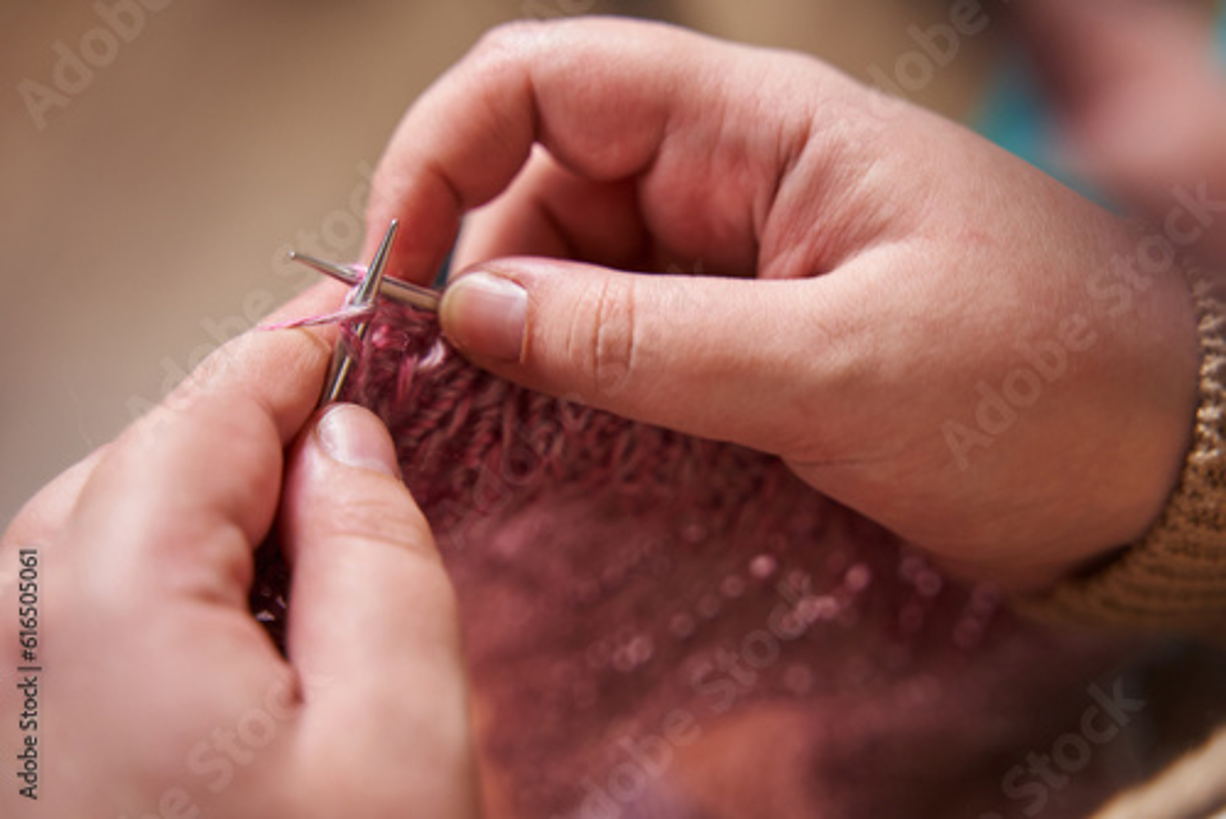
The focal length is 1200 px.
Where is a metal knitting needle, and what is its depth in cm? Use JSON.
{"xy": [359, 329], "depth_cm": 19.5}
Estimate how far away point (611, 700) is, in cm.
27.7
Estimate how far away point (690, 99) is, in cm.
22.3
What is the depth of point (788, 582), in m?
0.270
